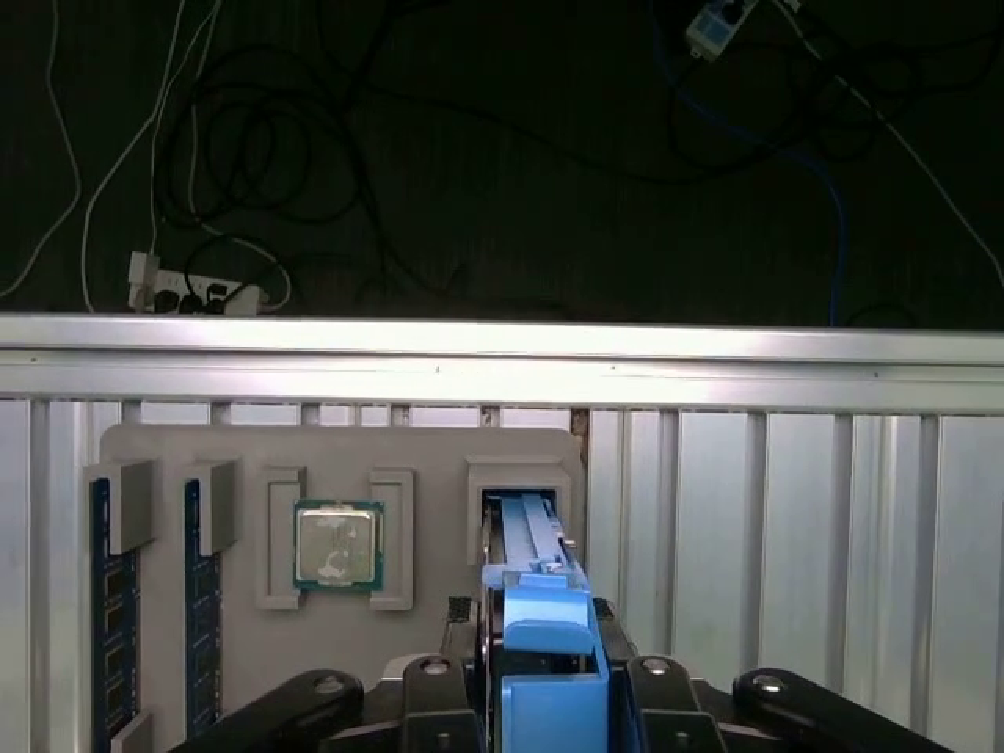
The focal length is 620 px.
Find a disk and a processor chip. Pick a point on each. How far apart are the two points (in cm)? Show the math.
Disk: at (531, 546), depth ≈ 17.7 cm
Processor chip: at (338, 546), depth ≈ 25.4 cm
Difference across the image ≈ 7.8 cm
Depth difference = 25.4 − 17.7 = 7.7 cm
Distance = √(difference across the image² + depth difference²) = √(7.8² + 7.7²) = 11.0 cm
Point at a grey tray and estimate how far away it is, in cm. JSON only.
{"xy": [422, 449], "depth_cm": 26.6}
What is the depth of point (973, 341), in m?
0.28
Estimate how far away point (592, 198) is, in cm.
109.9
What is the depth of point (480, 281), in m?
1.10
